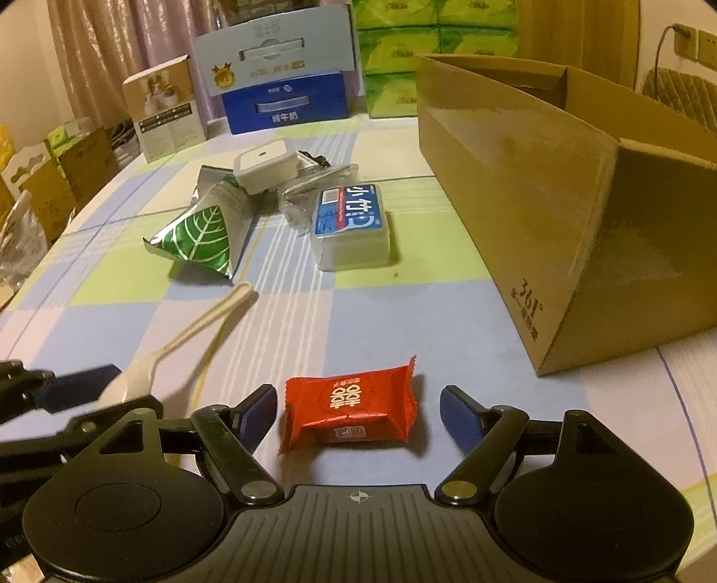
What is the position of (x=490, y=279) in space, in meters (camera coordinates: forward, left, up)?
(0.228, -0.092, 0.009)

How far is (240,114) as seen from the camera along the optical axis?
546 mm

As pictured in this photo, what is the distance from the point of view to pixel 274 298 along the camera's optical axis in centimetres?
23.7

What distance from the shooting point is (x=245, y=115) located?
547 millimetres

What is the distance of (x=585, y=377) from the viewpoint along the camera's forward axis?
160mm

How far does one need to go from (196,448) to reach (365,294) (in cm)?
16.5

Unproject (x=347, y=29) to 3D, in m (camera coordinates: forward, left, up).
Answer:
(0.435, 0.018, 0.425)

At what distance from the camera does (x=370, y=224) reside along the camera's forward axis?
9.36 inches

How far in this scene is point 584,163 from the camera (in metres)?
0.099

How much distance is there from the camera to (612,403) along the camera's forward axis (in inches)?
5.68

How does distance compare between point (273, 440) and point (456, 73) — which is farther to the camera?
point (456, 73)

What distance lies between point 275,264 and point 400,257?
0.322ft

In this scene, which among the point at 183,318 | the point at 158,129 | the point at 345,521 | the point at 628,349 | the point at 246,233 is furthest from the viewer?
the point at 158,129

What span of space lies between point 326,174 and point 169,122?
0.464 metres

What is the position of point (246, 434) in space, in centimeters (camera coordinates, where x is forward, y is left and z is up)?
(9.9, 3.6, -4.5)

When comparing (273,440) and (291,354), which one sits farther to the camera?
(291,354)

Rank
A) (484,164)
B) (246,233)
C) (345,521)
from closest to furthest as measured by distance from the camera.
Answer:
(345,521) → (484,164) → (246,233)

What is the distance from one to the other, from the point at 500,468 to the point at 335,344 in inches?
5.74

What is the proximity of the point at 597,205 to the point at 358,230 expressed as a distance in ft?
0.530

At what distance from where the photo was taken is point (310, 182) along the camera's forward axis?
28.7 centimetres

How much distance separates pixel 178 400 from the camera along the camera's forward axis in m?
0.179

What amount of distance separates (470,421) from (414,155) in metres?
0.369

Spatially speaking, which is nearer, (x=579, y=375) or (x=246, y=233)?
(x=579, y=375)
